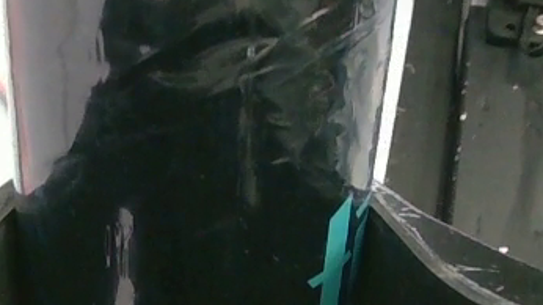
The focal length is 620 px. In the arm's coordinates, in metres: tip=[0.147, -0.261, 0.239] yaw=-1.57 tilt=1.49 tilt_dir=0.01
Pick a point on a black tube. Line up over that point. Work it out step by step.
Black tube: pixel (198, 7)
Going straight down, the gripper lands at: (195, 176)
Error right in the picture ≈ 0.009 m
Error up in the picture ≈ -0.013 m (as if seen from straight overhead; perspective puts the point's pixel above the landing spot)
Picture right, in the arm's axes = (cos(yaw), sin(yaw)) = (cos(-1.57), sin(-1.57)) = (0.001, -1.000)
Picture up, in the arm's axes = (-sin(yaw), cos(yaw)) = (1.000, 0.001)
Move = error right × picture right + error up × picture up = 0.009 × (0.001, -1.000) + (-0.013) × (1.000, 0.001) = (-0.013, -0.009) m
Goal = tip + move = (0.147, -0.261) + (-0.013, -0.009) = (0.134, -0.270) m
Distance to move = √((-0.013)² + (-0.009)²) = 0.016 m
Lined up before moving (within 0.02 m)? 0.016 < 0.02, so yes
